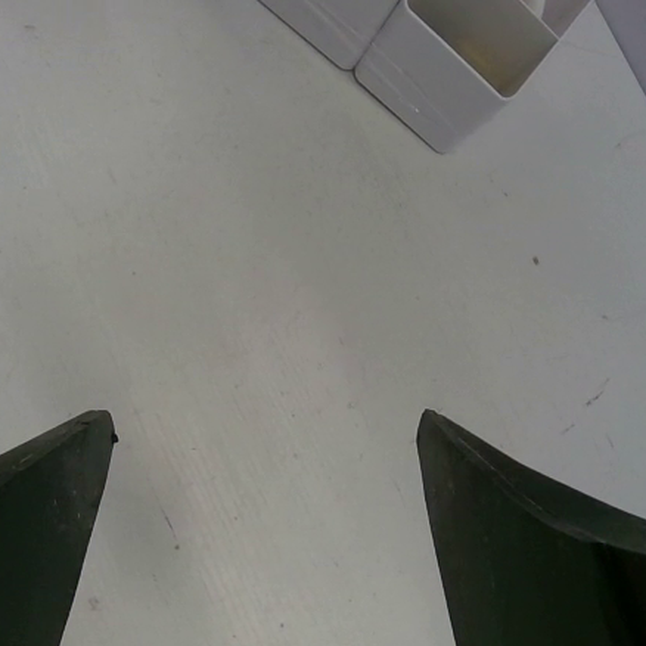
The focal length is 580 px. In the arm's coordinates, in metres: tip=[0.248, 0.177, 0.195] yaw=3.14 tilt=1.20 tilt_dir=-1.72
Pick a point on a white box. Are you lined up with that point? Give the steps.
White box: pixel (446, 62)
Where the gripper would land if it went straight down: (160, 479)
Offset right in the image ≈ 0.150 m
Offset up in the image ≈ 0.256 m
Image right, in the arm's axes = (cos(yaw), sin(yaw)) = (cos(3.14), sin(3.14)) = (-1.000, 0.002)
Image up, in the arm's axes = (-sin(yaw), cos(yaw)) = (-0.002, -1.000)
Move = offset right * image right + offset up * image up = 0.150 * (-1.000, 0.002) + 0.256 * (-0.002, -1.000) = (-0.151, -0.256) m
New position = tip + move = (0.248, 0.177) + (-0.151, -0.256) = (0.097, -0.079) m
Length of the move = sqrt((-0.151)^2 + (-0.256)^2) = 0.297 m
Lined up (within 0.02 m)? 0.297 >= 0.02, so no
